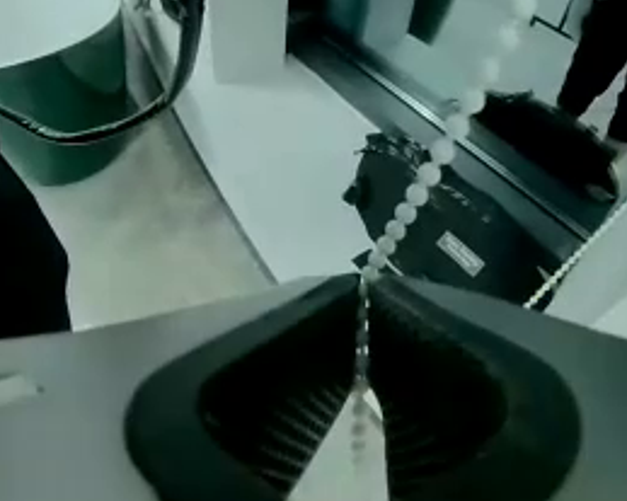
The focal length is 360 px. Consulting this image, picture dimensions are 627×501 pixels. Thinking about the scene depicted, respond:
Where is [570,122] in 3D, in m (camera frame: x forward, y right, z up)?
(0.573, 0.498, 0.215)

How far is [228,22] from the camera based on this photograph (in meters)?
0.627

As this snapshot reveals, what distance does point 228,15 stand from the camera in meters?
0.614

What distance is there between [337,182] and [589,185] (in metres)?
0.460

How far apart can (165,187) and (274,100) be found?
511 mm

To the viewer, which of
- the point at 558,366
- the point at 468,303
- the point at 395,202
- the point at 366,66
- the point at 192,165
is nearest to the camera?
the point at 558,366

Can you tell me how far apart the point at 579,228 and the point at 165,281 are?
90.1cm

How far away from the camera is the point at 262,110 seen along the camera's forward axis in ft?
2.407

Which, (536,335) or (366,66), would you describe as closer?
(536,335)

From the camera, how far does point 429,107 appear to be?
0.652m

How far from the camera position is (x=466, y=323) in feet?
0.274

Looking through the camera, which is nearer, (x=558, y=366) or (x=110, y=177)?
(x=558, y=366)

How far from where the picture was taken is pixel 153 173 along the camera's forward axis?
110.9cm

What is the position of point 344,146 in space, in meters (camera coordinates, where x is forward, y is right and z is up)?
(0.659, 0.056, 0.188)

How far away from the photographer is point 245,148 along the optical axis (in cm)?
72.8

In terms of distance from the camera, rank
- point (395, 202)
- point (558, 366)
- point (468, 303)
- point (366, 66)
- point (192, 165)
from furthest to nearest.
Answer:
point (192, 165)
point (366, 66)
point (395, 202)
point (468, 303)
point (558, 366)

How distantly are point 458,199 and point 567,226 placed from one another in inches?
8.40

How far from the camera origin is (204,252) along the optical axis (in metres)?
0.977

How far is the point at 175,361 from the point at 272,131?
2.228 ft

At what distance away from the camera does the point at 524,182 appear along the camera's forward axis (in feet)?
1.807

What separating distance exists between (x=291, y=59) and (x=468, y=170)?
51.1 centimetres

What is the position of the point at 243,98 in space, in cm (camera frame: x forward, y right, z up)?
(75.0, -16.2, 31.9)

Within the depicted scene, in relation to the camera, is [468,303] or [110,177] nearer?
[468,303]
